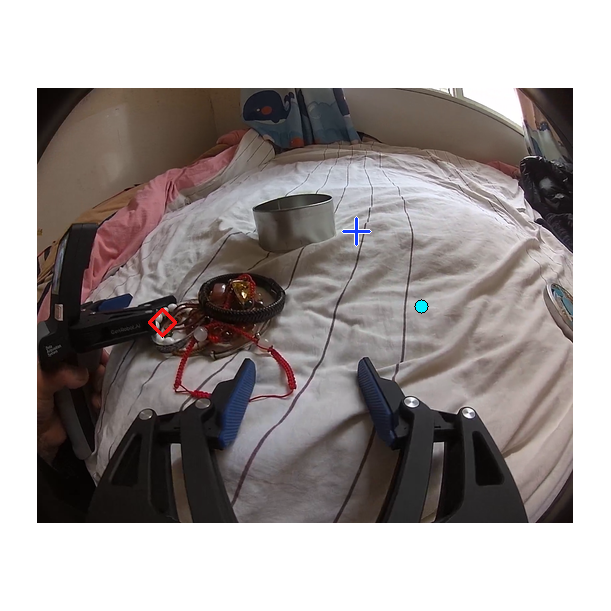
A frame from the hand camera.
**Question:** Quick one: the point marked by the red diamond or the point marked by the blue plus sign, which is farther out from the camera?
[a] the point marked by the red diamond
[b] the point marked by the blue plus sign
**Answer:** [b] the point marked by the blue plus sign

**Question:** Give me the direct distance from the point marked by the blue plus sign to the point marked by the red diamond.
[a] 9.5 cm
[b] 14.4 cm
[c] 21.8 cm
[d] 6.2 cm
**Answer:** [c] 21.8 cm

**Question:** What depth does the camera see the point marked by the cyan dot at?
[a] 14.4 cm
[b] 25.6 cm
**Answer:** [a] 14.4 cm

